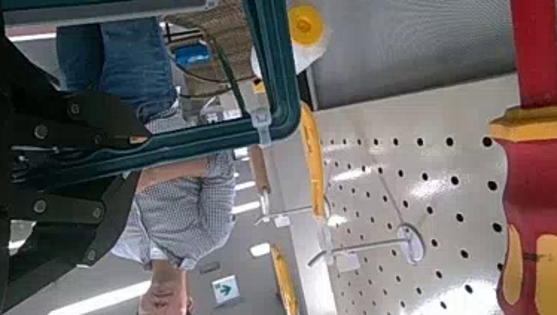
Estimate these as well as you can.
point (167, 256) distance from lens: 912 mm.
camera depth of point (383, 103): 289 mm.
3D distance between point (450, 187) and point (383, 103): 94 mm.
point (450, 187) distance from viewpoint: 238 mm.
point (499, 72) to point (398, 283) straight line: 222 mm.
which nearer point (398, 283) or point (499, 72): Point (499, 72).
